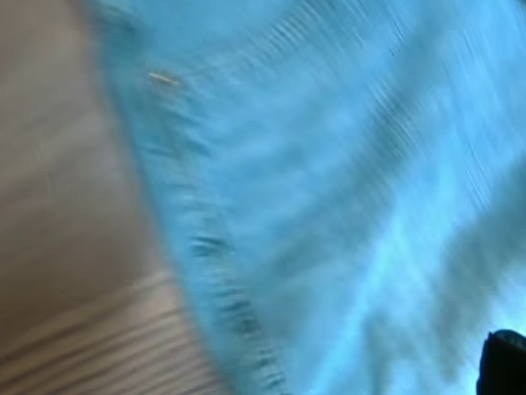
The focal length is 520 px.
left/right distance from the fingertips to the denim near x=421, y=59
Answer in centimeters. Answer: Right 9.4 centimeters
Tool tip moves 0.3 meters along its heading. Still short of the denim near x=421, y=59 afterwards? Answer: No
